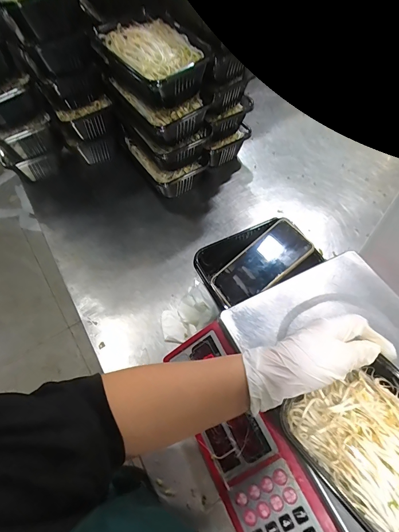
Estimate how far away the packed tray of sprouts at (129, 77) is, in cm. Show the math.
Edges: (94, 50), (211, 50)
True size across the line of sight ≈ 17.8 cm
Size in pixels = 211 - 94 = 117 px
Focal length ≈ 330 px
Distance = focal length × true size / size in pixels = 330 × 17.8 / 117 = 50.2 cm
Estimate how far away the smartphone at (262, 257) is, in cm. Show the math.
Edges: (221, 299), (301, 232)
True size across the line of sight ≈ 16.7 cm
Size in pixels = √((301 - 221)² + (299 - 232)²) = 104 px
Distance = focal length × true size / size in pixels = 330 × 16.7 / 104 = 53.0 cm
